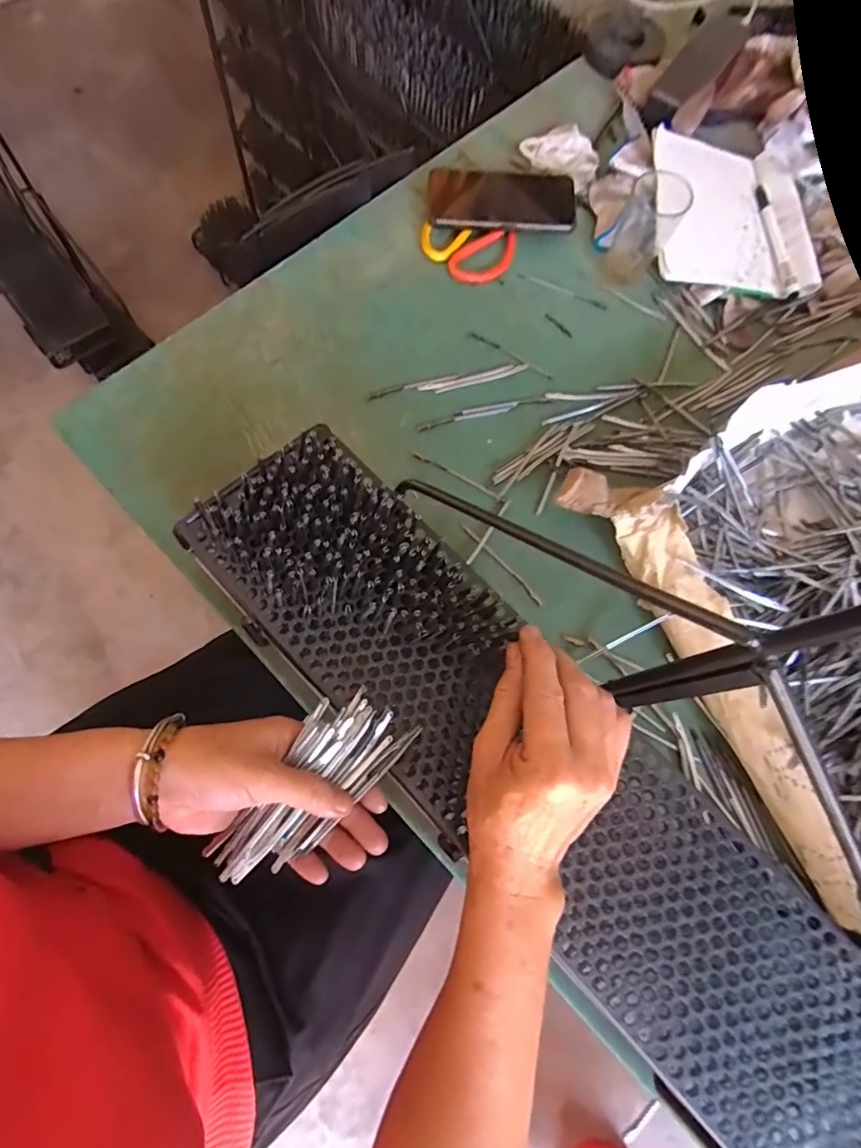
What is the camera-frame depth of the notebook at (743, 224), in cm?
56.2
